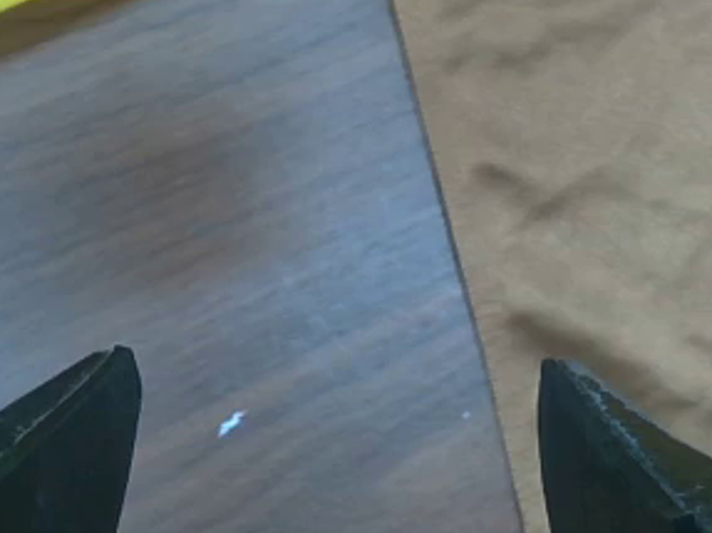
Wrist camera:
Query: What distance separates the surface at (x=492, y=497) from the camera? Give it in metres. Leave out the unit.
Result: 0.290
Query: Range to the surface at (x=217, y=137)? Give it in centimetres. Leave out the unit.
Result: 25.1
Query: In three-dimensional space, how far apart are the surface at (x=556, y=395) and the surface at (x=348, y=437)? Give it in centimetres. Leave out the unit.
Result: 14.8
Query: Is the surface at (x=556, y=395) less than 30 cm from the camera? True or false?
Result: True
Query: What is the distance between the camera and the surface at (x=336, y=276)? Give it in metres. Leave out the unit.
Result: 0.265
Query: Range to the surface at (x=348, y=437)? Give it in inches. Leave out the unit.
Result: 10.9
